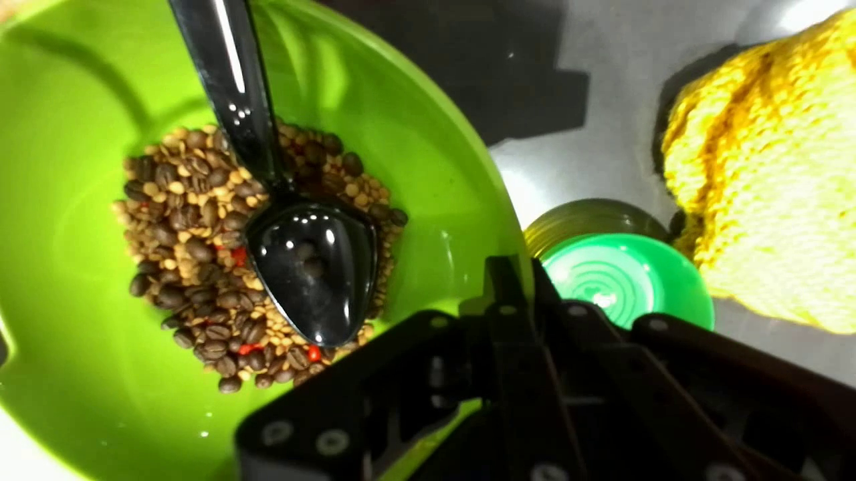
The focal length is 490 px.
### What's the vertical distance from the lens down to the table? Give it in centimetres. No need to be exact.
33

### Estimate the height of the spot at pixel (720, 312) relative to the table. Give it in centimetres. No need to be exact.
0

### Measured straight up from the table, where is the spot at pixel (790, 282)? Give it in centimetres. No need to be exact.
5

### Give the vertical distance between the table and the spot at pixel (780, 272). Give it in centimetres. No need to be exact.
5

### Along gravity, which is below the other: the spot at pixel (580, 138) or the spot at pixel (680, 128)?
spot at pixel (580, 138)

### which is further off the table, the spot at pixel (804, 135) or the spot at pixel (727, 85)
spot at pixel (804, 135)

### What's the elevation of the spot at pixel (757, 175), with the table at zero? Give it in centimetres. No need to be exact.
5

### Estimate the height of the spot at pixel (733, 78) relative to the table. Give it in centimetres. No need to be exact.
3

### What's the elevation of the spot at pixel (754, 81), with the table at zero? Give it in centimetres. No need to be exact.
3

